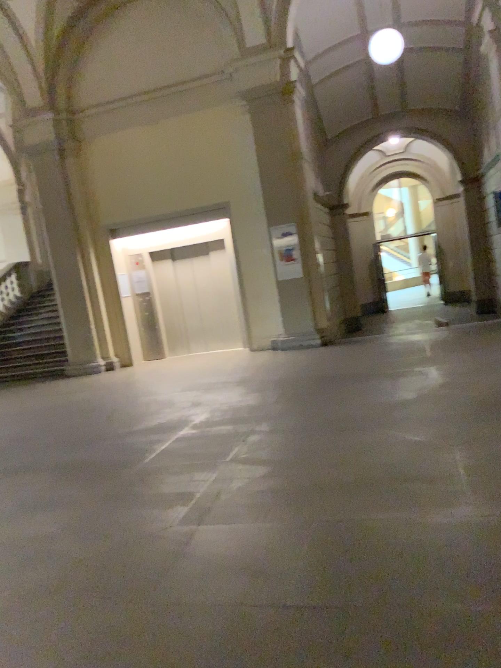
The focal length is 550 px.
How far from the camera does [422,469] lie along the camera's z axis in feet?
10.9

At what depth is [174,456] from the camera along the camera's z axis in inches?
172

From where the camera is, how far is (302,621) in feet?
6.85

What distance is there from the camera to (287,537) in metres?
2.74

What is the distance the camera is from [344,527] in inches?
108

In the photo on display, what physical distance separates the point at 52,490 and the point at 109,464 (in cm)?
52

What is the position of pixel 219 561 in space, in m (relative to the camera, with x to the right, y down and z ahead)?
(-0.15, 1.08, 2.62)

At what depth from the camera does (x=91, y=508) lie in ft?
11.6

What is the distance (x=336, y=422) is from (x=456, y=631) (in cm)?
271

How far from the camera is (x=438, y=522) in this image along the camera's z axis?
2.67 meters

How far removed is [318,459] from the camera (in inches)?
150

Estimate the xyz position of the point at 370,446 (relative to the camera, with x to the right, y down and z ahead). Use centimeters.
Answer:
(84, 80, 390)

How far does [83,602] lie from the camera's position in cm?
245

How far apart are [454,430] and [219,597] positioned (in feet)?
7.42

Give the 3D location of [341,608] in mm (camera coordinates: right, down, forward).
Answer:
(348, 1061, 2127)

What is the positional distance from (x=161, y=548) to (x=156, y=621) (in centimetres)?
62
